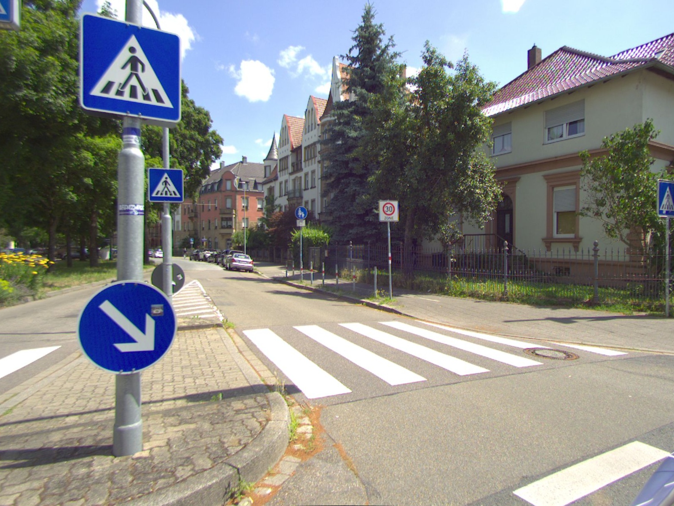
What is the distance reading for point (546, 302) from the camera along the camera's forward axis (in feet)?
35.9

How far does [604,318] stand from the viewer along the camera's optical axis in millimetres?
9136

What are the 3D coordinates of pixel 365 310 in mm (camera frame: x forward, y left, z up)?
(11016, -749, -1443)

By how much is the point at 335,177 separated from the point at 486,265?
9574 millimetres

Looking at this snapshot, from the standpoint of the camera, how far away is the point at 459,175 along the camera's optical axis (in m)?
14.2

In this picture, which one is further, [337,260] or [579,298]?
[337,260]

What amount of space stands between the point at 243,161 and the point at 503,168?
67173 mm

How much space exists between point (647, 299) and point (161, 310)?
39.8 feet

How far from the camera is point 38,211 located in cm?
2559

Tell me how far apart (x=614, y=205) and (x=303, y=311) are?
10.4m

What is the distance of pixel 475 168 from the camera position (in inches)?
567

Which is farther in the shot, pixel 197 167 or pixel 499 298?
pixel 197 167

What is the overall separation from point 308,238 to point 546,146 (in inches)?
648

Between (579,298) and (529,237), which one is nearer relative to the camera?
(579,298)

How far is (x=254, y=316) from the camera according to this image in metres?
9.48

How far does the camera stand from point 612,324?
341 inches

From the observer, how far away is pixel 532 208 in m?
17.6

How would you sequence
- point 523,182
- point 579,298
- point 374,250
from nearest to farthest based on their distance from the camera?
point 579,298 < point 523,182 < point 374,250

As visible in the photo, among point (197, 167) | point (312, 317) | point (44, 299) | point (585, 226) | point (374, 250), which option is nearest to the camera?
point (312, 317)

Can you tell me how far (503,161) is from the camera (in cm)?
1881

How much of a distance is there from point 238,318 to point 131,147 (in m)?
20.2

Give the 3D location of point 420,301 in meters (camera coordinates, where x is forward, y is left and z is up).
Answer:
(11.66, -2.33, -1.31)

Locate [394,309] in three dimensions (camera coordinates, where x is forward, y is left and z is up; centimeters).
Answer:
(1090, -151, -141)
